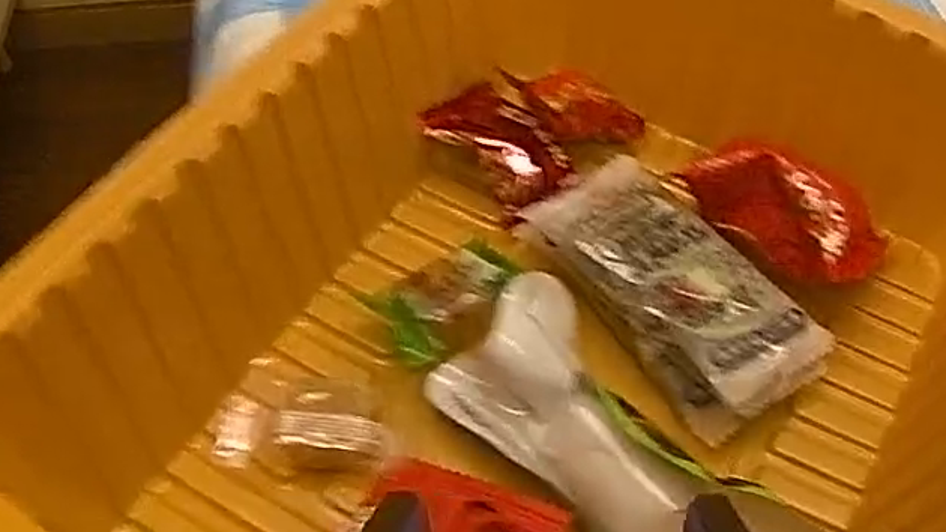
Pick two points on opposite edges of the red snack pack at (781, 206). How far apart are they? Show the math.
Actual size ≈ 5.6 cm
Opposite edges: (715, 151), (867, 276)
Apparent size = √((867 − 715)² + (276 − 151)²) = 197 px
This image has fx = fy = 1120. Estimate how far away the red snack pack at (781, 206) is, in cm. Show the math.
Distance from the camera = focal length × actual size / apparent size = 1120 × 5.6 / 197 = 31.8 cm
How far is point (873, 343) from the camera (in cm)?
32.3
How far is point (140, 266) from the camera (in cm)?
24.6
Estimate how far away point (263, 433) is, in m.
0.269
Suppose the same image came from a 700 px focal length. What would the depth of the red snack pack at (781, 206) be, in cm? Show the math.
Distance from the camera = focal length × actual size / apparent size = 700 × 5.6 / 197 = 19.9 cm
